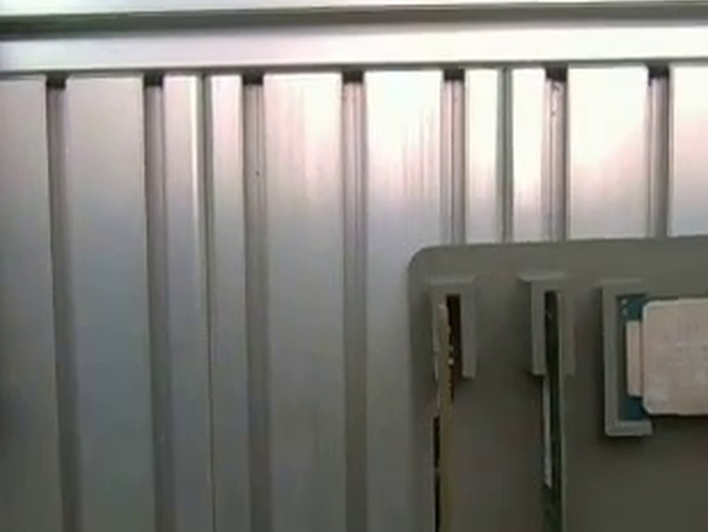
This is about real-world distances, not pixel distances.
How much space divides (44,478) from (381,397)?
14.2 centimetres

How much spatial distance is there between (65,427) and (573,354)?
205 mm

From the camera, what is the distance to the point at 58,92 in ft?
1.236

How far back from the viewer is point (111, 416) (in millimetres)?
364

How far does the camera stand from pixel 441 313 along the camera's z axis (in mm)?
327

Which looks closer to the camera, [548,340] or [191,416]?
[548,340]

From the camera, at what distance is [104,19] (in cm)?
37.2

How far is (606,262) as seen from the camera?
0.342 metres

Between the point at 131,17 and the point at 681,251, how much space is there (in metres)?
0.233

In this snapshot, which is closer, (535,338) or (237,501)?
(535,338)

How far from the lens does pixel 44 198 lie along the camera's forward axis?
1.215 feet

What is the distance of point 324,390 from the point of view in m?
0.357

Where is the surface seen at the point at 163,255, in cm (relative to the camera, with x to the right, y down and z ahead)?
(-7.6, -0.3, 37.0)

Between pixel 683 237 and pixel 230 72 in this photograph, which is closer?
pixel 683 237

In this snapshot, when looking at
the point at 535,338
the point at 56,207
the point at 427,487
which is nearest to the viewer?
the point at 535,338

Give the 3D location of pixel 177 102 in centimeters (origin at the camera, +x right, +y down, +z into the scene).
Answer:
(-6.9, -6.4, 36.8)

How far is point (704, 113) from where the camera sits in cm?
35.0

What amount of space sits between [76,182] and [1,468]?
0.121 metres

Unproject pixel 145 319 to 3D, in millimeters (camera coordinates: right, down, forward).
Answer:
(-83, 22, 365)

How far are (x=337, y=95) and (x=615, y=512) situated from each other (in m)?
0.195

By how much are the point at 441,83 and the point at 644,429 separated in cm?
15.4

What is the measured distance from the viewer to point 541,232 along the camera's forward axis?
35.3 cm

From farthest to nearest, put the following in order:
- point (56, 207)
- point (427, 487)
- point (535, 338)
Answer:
point (56, 207)
point (427, 487)
point (535, 338)
